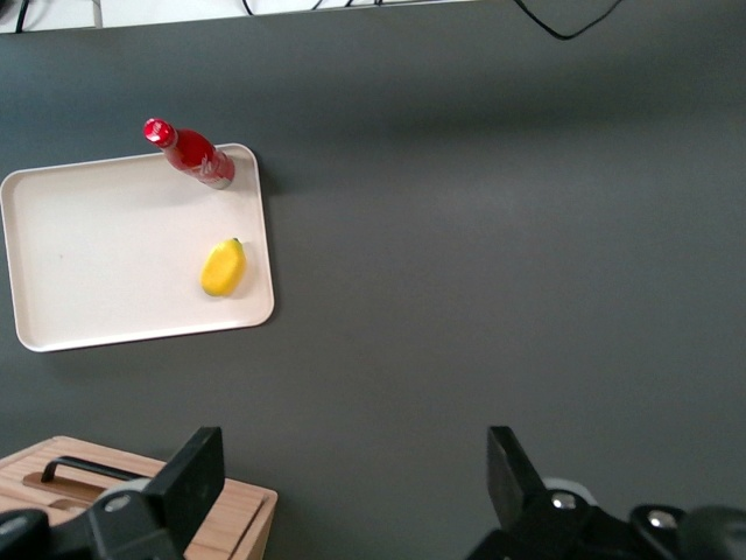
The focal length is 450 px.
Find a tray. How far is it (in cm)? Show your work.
Location: (105, 258)
Endpoints: (9, 263), (264, 232)
Size in the image = √((264 - 9)² + (263 - 232)²) = 257 px
Actual size ≈ 37.2 cm
Distance = focal length · actual size / size in the image = 450 · 37.2 / 257 = 65.1 cm
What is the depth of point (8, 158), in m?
0.654
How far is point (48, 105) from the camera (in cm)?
65.7
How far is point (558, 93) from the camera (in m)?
0.672
